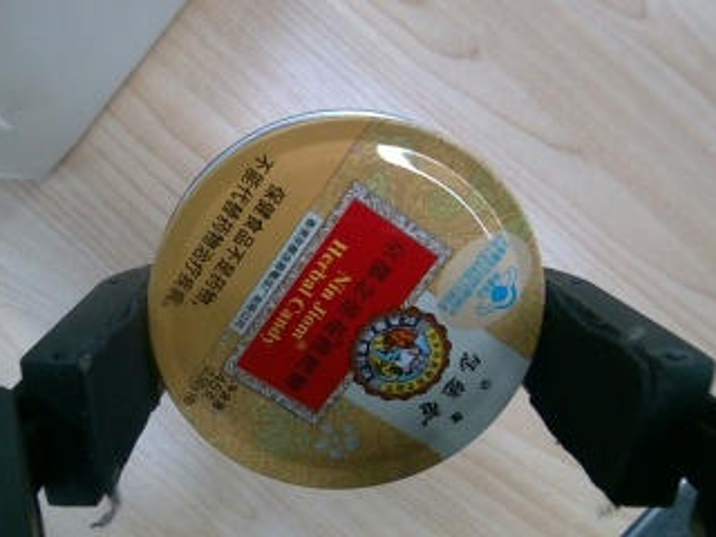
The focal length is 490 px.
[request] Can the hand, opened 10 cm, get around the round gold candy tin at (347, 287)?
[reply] Yes.
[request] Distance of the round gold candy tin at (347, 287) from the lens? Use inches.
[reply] 3.1 in.
